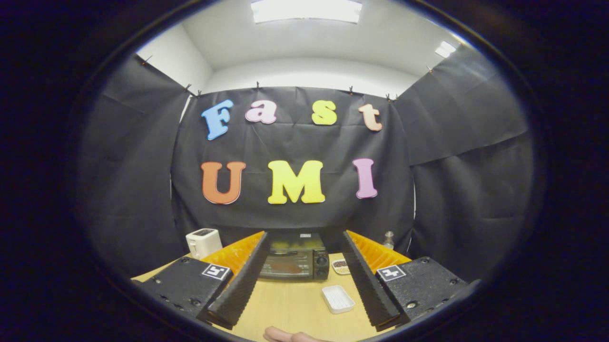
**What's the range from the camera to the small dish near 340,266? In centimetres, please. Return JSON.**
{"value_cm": 58.9}

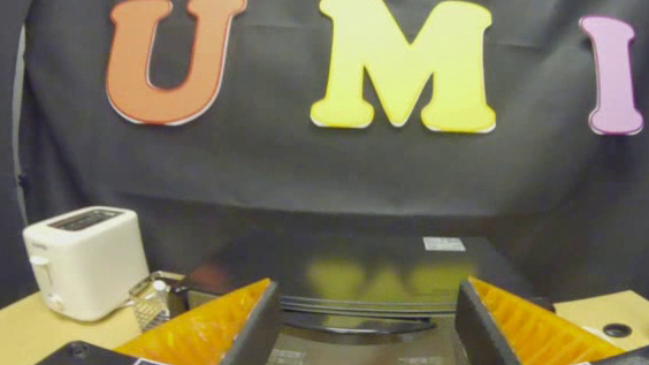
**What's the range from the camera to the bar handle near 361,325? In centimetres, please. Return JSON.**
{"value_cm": 25.8}

